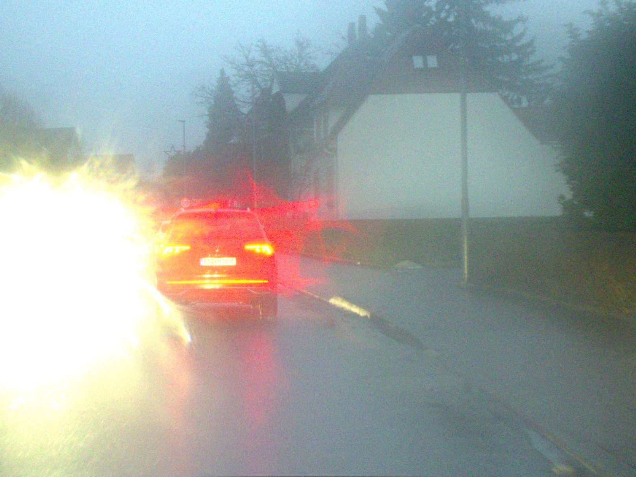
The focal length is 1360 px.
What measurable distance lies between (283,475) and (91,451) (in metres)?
1.59

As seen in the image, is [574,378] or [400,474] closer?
[400,474]

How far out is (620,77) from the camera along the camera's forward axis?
1586 cm

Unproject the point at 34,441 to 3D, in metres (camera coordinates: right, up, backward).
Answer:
(-1.95, -1.38, -9.34)

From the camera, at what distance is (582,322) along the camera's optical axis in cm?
1840

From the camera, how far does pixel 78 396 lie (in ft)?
39.0

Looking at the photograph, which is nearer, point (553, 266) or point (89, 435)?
point (89, 435)

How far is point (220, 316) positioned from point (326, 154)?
47849mm

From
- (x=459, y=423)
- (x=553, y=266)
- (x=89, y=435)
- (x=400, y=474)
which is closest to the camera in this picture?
(x=400, y=474)

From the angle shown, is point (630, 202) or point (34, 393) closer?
point (34, 393)

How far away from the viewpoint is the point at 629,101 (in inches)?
632

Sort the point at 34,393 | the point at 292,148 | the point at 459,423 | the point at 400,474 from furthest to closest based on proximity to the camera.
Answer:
the point at 292,148
the point at 34,393
the point at 459,423
the point at 400,474

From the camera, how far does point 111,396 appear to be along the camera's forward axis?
39.2ft

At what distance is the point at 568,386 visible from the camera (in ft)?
39.0

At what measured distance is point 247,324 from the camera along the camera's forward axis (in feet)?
62.8

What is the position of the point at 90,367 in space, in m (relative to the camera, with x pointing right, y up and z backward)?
(-2.38, -1.34, -14.22)

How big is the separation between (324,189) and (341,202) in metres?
1.02

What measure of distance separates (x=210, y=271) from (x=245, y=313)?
76cm

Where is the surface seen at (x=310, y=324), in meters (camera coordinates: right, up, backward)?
(-0.10, -1.21, -19.25)

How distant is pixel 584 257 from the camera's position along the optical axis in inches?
741

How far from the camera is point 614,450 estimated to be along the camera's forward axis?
8.77 metres

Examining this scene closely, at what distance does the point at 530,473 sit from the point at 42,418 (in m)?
3.99

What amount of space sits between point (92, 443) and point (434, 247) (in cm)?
2544
